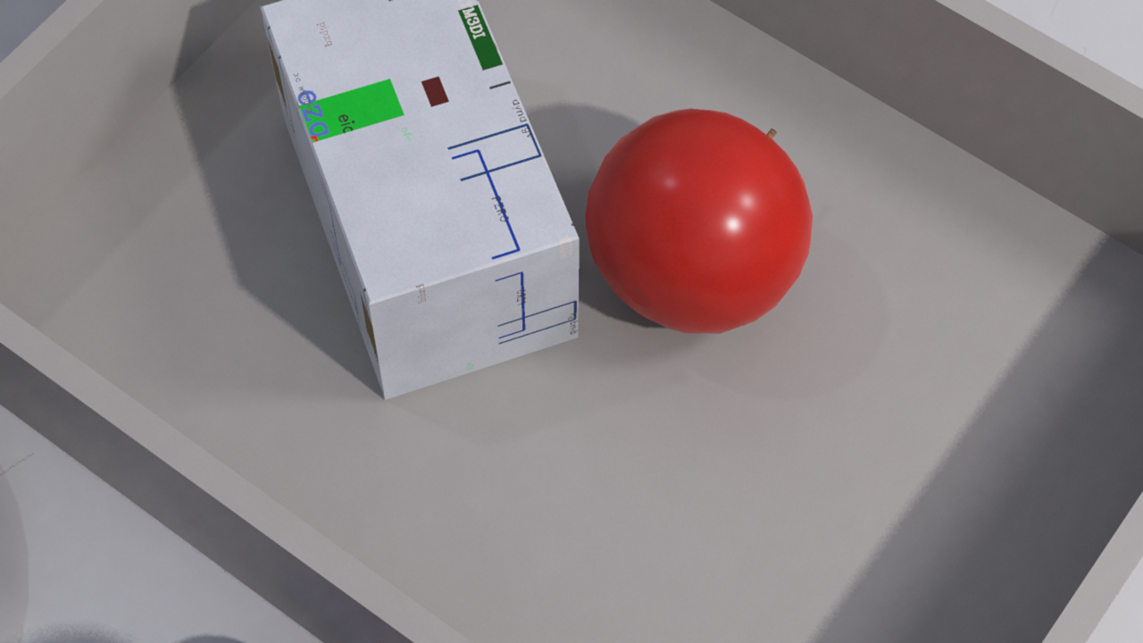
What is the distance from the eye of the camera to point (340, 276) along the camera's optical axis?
2.507 feet

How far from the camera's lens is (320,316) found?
0.757 m

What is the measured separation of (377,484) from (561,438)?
65mm

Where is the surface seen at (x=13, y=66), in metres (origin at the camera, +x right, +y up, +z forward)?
(-0.189, 0.086, 0.720)

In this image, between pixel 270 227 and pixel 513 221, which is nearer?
pixel 513 221

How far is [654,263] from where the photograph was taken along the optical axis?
700 mm

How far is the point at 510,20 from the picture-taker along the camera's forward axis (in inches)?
32.19

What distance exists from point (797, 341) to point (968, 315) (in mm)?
62

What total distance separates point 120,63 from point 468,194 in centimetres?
15.4

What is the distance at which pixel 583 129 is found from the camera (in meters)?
0.794

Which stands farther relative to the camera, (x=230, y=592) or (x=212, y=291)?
(x=212, y=291)

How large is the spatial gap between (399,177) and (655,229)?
0.283 ft

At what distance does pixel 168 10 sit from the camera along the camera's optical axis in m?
0.772

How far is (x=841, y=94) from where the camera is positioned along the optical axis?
802 millimetres

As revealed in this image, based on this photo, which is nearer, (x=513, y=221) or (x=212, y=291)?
(x=513, y=221)

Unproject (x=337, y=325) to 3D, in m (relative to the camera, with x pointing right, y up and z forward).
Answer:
(-0.083, -0.001, 0.755)

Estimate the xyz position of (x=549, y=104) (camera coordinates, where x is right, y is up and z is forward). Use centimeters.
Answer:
(-0.8, 8.2, 79.9)

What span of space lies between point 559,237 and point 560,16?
0.515 feet

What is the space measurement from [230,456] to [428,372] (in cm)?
7.4

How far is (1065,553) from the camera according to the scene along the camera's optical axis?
0.715 metres

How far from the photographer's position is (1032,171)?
77.3 centimetres
